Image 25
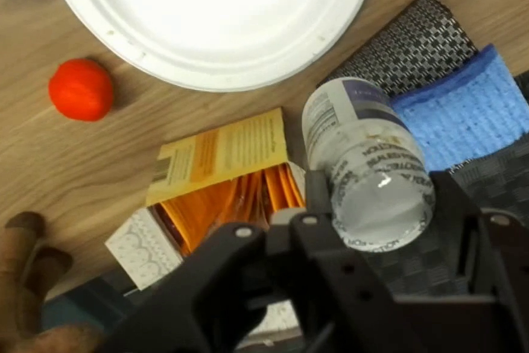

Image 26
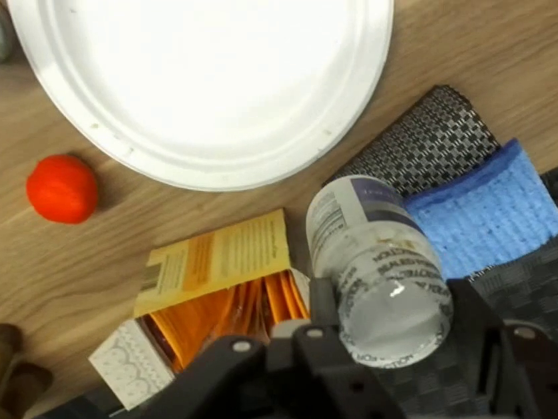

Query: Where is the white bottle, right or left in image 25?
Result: Right.
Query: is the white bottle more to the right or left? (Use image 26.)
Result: Right.
